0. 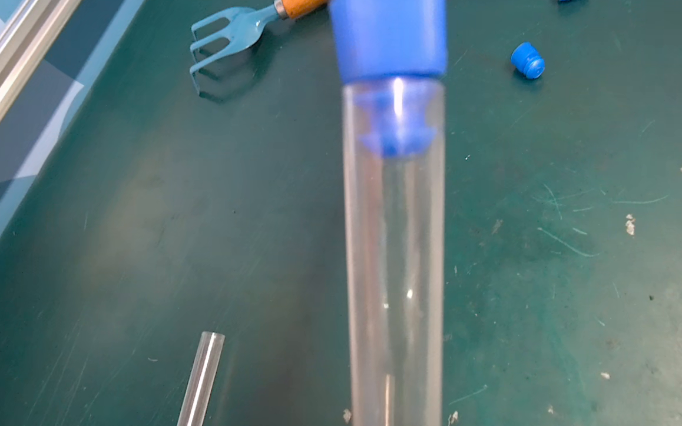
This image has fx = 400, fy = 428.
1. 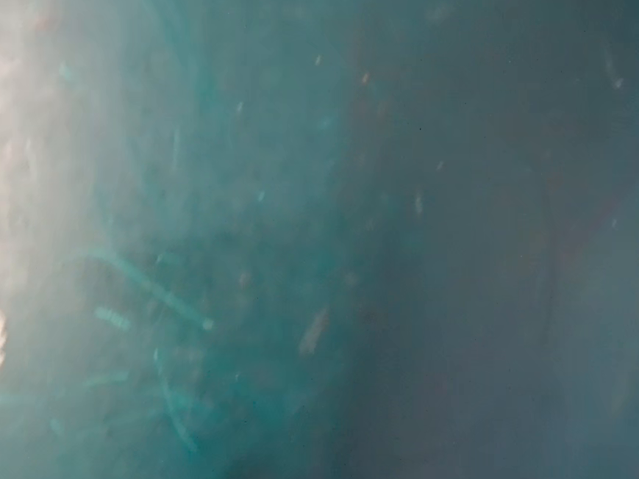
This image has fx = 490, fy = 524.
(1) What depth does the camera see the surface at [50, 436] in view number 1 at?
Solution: 9.8 centimetres
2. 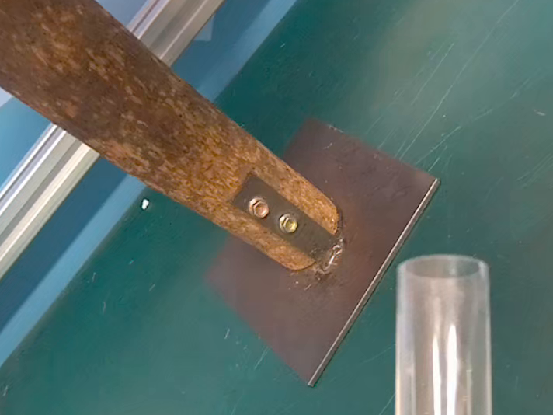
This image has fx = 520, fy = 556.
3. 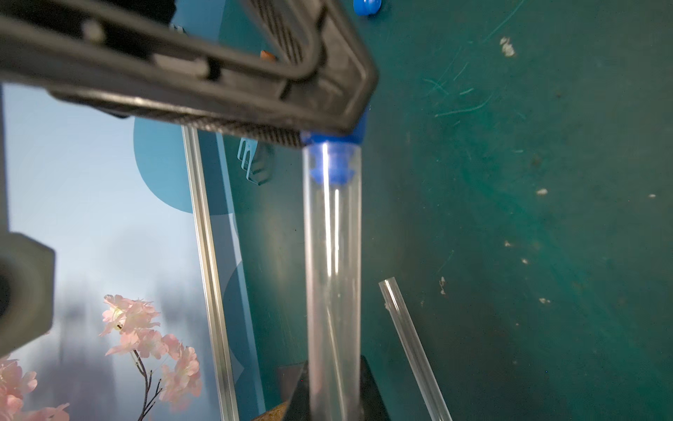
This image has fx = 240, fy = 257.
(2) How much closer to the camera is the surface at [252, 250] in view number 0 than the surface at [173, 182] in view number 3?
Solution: 23.1 centimetres
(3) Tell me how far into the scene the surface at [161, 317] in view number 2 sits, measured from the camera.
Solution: 42.9 centimetres
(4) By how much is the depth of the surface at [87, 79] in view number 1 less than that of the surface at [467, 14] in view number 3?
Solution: 4.5 centimetres
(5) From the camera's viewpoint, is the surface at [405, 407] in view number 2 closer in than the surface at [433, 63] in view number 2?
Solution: yes
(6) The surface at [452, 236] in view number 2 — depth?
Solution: 27.9 centimetres
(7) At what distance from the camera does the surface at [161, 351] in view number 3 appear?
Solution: 35.6 centimetres
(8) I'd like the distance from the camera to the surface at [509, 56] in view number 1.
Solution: 13.1 centimetres
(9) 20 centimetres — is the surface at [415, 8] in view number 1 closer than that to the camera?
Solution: yes
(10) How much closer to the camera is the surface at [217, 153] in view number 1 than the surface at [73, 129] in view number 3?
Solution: 35.7 centimetres
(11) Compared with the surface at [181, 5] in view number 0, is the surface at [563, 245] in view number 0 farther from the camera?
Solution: no
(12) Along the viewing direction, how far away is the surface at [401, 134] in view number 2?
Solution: 33.7 centimetres
